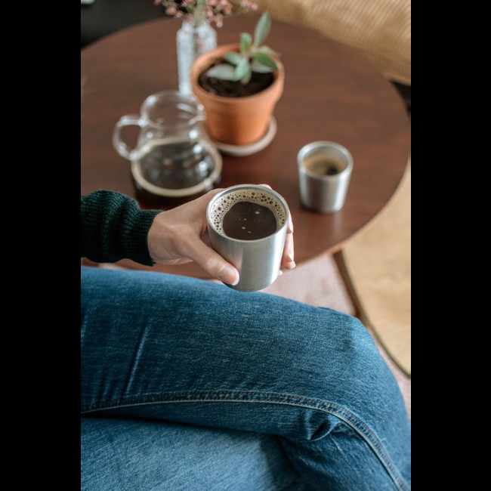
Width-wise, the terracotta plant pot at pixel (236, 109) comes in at 131 mm.
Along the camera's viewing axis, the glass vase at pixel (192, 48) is 1235 mm out.
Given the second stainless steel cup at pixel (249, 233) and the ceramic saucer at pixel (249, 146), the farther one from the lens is the ceramic saucer.
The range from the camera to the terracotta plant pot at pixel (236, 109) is 1124 mm.
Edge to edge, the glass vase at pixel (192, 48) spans 57 mm.
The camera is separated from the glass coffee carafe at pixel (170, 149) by 1128 mm.
